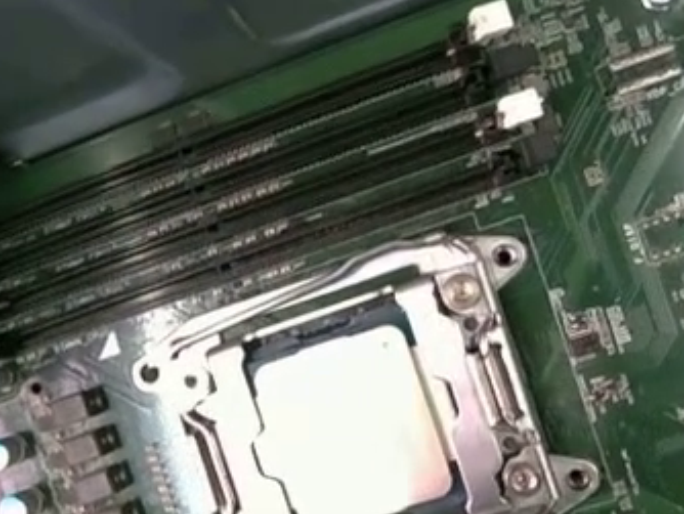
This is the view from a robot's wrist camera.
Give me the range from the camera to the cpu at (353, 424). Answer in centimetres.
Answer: The cpu at (353, 424) sits about 19.1 centimeters away.
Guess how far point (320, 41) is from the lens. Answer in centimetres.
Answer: It's about 20.2 centimeters away.
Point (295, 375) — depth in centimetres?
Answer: Maybe 19.4 centimeters.
